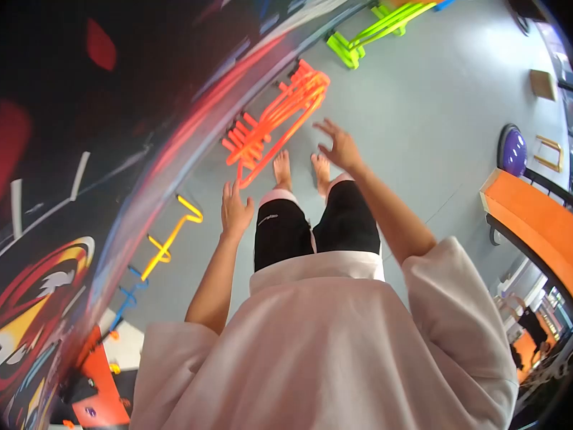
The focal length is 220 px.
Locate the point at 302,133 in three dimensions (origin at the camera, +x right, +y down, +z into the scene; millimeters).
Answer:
(95, -453, 1169)

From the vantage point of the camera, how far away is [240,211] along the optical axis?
1.746ft

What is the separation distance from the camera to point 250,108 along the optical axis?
3.366 feet

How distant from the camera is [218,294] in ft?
1.315

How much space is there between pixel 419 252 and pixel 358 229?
26.8 centimetres

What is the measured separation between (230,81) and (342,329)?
22.28 inches

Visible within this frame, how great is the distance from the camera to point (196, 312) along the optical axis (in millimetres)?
354

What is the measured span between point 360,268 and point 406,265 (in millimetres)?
175

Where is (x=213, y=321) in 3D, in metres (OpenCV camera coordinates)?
(-0.137, 0.205, 0.369)

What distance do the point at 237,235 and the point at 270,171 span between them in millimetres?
776

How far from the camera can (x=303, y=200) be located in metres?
1.213

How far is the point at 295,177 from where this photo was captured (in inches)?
47.25

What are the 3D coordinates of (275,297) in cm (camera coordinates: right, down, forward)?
(-1.6, 13.9, 35.1)

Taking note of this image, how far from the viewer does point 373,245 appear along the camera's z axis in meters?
0.533

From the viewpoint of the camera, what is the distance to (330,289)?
0.335m

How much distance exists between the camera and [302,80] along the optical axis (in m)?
0.880
